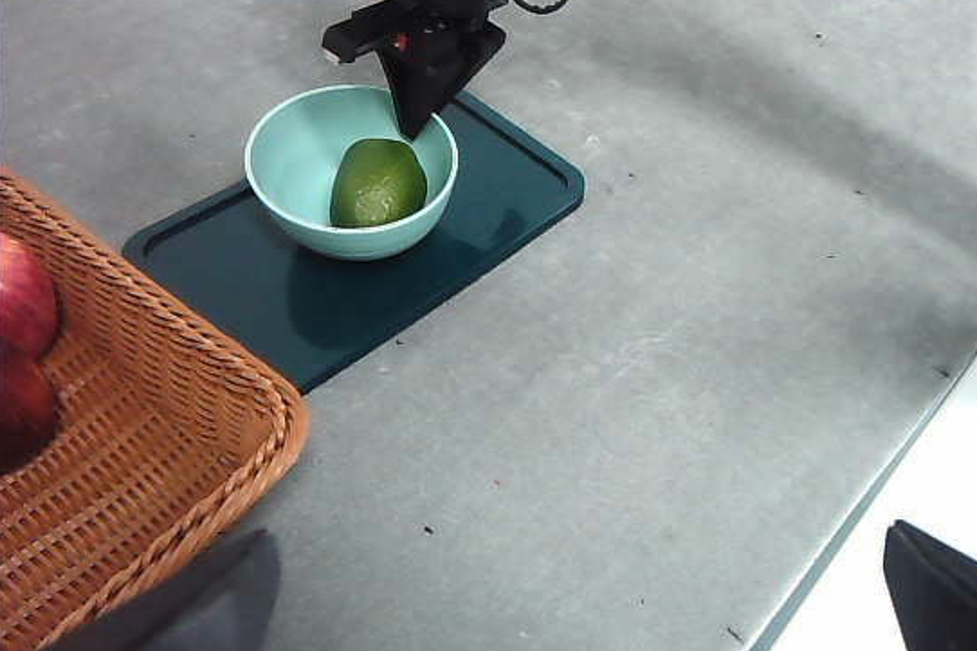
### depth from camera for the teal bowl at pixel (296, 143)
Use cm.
51cm.

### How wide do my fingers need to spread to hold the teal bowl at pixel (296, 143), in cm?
12cm.

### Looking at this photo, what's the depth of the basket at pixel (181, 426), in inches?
17in.

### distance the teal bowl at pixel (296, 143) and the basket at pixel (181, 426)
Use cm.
19cm.

